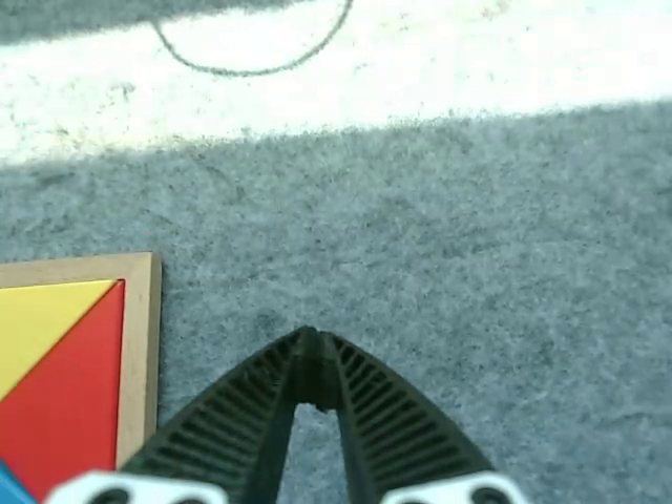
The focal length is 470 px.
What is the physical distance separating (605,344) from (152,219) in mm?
171

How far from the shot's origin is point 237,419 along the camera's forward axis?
0.091 metres

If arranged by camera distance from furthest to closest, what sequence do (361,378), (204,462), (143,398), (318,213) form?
1. (318,213)
2. (143,398)
3. (361,378)
4. (204,462)

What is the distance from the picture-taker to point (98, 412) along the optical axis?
0.520ft

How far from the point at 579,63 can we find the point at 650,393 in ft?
0.416

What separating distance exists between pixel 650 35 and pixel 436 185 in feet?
0.359

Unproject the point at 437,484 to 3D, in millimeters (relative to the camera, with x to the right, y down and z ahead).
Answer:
(14, 38, 77)

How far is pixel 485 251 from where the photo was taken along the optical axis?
0.568 feet

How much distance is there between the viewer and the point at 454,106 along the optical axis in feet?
0.619

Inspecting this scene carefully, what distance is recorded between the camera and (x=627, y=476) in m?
0.152

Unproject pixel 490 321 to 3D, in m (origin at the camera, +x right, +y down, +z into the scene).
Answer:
(0.050, 0.024, 0.167)

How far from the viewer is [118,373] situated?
0.530 ft

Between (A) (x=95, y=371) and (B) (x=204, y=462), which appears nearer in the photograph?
(B) (x=204, y=462)

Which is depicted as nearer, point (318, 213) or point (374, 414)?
point (374, 414)

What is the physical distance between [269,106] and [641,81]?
0.148 meters

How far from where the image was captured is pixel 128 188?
18.9cm

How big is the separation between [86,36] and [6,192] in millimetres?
77

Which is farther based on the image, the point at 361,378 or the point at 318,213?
the point at 318,213

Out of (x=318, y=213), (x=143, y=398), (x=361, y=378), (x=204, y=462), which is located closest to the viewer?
(x=204, y=462)

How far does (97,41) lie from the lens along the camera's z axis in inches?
8.18

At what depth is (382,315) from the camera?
17.0cm

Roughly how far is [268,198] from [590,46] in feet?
0.471

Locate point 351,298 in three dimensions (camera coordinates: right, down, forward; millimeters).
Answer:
(1, 17, 172)
